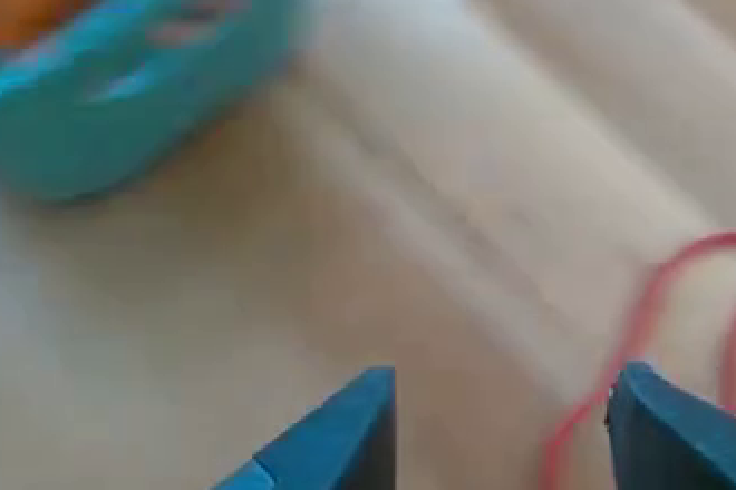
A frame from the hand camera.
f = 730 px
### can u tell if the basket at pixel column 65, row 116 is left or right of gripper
left

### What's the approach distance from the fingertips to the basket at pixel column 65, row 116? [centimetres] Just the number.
2.5

